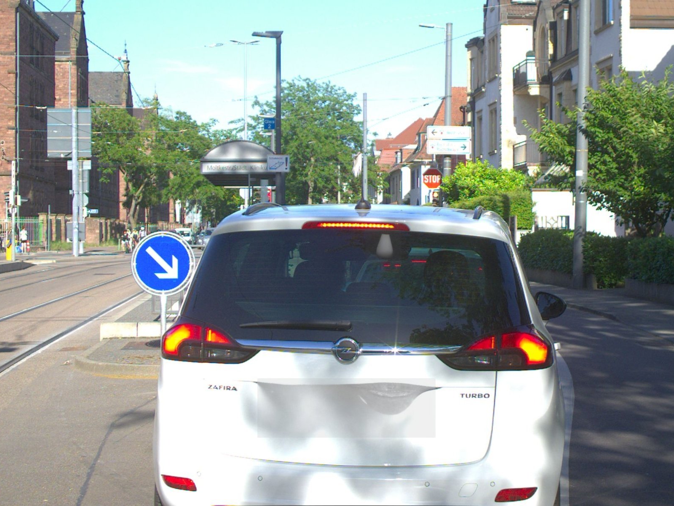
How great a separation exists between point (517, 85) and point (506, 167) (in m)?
8.35

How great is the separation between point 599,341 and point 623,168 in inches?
602

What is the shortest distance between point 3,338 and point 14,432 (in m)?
9.09

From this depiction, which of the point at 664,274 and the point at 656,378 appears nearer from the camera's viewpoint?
the point at 656,378

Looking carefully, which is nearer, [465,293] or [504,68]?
[465,293]

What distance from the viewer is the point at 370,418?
594 centimetres

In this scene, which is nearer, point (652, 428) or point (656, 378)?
point (652, 428)

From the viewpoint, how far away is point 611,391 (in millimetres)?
14066

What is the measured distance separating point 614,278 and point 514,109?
33.8 meters

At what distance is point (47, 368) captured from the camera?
1545cm

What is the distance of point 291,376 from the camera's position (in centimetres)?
585

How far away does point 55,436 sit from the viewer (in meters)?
10.6

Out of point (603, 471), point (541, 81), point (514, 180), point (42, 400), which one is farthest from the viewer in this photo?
point (541, 81)

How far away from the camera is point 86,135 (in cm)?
6990

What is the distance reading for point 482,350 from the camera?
18.9 ft

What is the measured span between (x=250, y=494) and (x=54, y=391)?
312 inches

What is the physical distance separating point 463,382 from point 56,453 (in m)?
4.74

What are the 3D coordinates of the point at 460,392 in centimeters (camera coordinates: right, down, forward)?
(50, 56, 580)

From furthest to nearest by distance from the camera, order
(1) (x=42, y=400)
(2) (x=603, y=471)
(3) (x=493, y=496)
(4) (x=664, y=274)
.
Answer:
1. (4) (x=664, y=274)
2. (1) (x=42, y=400)
3. (2) (x=603, y=471)
4. (3) (x=493, y=496)

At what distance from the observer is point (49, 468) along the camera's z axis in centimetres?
923

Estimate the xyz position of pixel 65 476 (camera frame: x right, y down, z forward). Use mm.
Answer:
(-1667, 1363, 8887)

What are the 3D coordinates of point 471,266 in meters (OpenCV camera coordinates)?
(0.54, 0.05, 5.80)

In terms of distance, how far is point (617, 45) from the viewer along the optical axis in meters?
52.1
